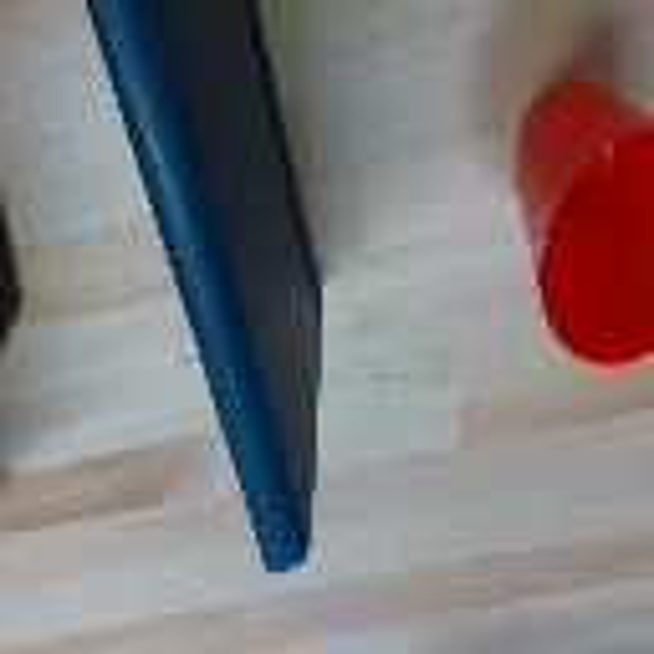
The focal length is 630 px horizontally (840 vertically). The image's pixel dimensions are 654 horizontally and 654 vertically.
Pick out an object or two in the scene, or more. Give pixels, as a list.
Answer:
- book [227, 258]

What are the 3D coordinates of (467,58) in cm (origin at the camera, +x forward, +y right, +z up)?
(31.1, 6.8, 9.8)

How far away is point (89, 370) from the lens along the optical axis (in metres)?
0.373

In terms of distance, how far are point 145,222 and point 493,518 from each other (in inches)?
9.96

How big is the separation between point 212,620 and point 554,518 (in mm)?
235

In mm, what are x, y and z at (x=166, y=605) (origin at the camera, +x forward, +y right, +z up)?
(434, -110, -143)

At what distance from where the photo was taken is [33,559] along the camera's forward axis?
42.1 centimetres

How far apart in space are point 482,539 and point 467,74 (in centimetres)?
22.2

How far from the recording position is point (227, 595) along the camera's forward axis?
0.431 m

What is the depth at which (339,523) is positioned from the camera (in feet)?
1.344

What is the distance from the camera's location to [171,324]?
36.3cm

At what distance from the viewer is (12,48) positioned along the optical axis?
12.29 inches

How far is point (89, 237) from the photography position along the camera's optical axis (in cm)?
34.5

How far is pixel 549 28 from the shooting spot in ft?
1.008

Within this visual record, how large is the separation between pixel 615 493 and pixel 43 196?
36.2 centimetres
